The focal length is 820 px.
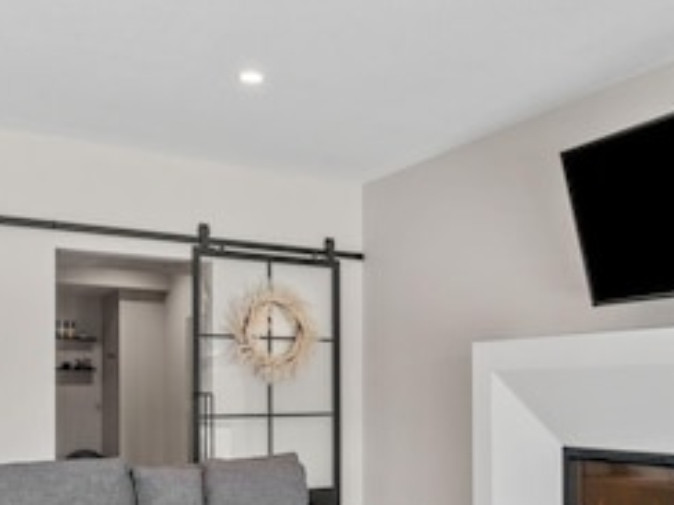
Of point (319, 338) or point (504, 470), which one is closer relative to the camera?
point (504, 470)

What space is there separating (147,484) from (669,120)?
96.4 inches

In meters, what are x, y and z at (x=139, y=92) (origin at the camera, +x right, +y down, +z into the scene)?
(-0.89, -0.70, 3.88)

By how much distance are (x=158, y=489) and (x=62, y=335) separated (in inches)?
177

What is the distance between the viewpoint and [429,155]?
492 centimetres

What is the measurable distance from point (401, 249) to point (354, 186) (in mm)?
645

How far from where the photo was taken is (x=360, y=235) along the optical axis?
5.47 metres

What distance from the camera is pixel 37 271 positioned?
4.38m

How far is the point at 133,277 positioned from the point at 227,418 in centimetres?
219

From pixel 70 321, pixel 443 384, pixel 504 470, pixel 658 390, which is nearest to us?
pixel 658 390

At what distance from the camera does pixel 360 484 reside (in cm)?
520

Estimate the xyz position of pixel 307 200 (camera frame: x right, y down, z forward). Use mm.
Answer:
(-181, -305, 5317)

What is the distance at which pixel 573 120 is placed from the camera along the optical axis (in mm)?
4022

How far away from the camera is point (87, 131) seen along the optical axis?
4.44 metres

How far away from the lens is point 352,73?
3.67 m

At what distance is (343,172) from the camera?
5247 millimetres

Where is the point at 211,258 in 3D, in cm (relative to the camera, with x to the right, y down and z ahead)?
(-74, 5, 490)

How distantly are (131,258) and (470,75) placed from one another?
221cm

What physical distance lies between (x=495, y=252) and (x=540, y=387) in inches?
38.5

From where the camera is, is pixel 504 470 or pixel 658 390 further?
pixel 504 470

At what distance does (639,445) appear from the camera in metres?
3.25

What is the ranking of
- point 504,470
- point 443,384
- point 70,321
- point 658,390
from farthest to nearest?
1. point 70,321
2. point 443,384
3. point 504,470
4. point 658,390
